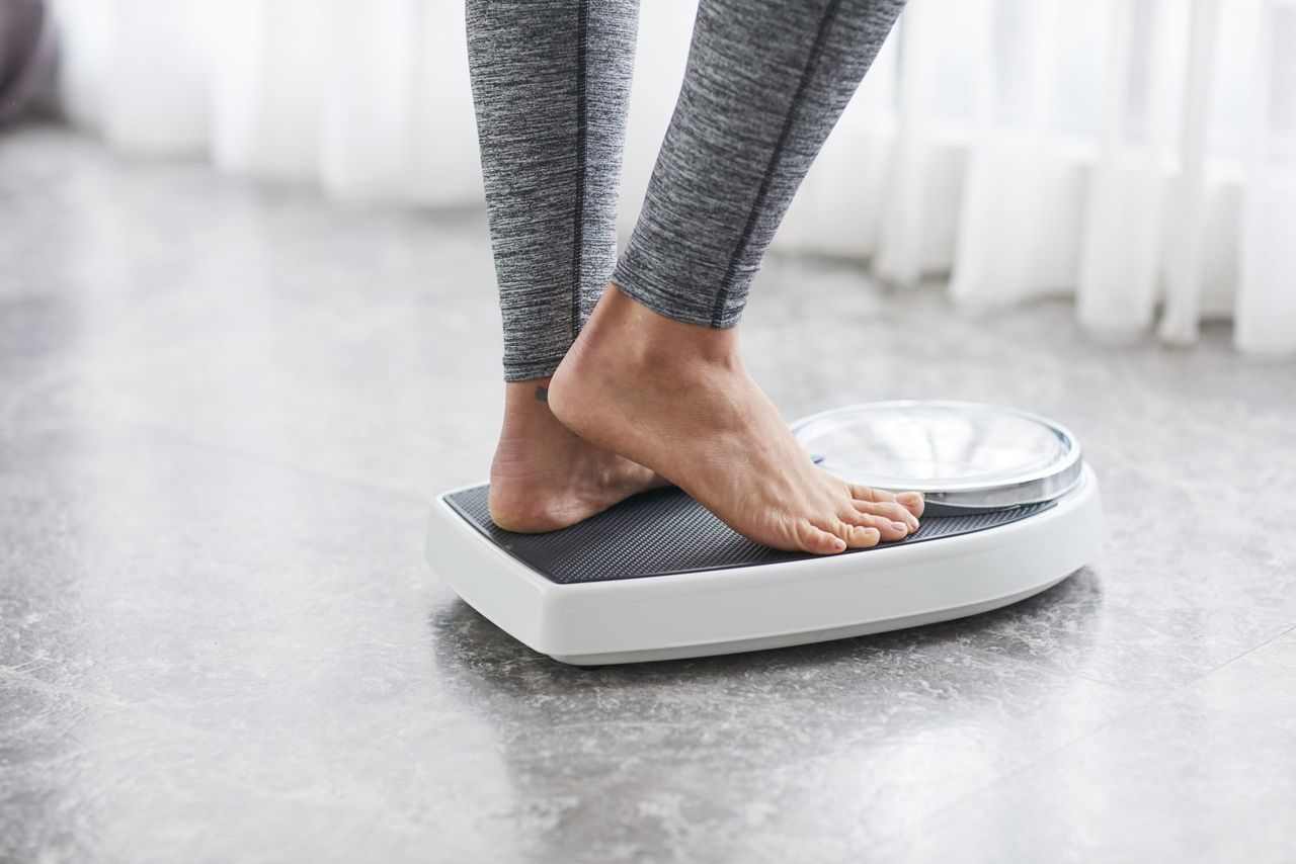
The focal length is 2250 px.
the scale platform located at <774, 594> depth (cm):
131.9
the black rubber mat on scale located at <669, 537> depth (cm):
136.5
